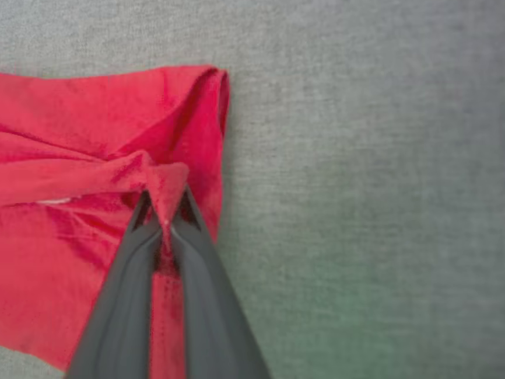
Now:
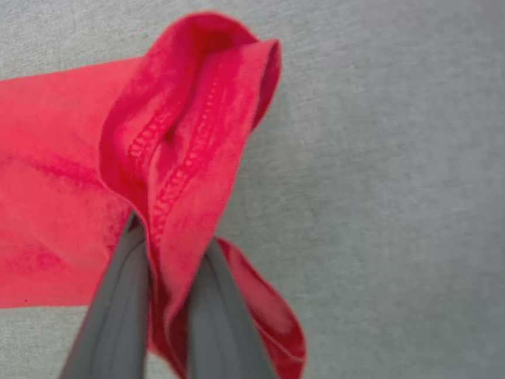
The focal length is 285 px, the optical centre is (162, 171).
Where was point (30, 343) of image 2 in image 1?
out of view
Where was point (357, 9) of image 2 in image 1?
out of view
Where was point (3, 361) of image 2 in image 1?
out of view
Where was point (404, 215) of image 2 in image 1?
out of view
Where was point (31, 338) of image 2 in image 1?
out of view
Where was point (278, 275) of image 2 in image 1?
out of view
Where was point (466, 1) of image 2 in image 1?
out of view
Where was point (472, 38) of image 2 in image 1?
out of view
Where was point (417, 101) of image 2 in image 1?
out of view
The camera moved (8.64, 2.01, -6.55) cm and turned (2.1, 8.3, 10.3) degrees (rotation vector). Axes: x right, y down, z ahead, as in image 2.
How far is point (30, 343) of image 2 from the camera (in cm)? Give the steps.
Match in image 1: out of view, so can't triangulate
Depth ~ 17.6 cm
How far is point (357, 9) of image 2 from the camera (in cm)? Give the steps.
Match in image 1: out of view, so can't triangulate
Depth ~ 14.4 cm
